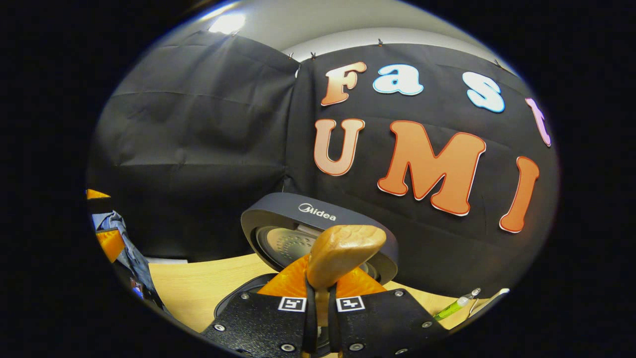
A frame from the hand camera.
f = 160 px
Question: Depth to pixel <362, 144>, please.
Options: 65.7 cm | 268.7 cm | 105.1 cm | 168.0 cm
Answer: 65.7 cm

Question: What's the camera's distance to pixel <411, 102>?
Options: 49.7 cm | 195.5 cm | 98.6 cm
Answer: 49.7 cm

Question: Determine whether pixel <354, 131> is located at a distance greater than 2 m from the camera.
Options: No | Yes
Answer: No

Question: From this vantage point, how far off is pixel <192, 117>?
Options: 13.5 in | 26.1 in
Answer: 26.1 in

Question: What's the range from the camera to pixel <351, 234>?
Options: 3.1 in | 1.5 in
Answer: 3.1 in

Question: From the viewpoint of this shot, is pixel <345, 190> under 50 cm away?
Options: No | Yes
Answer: No

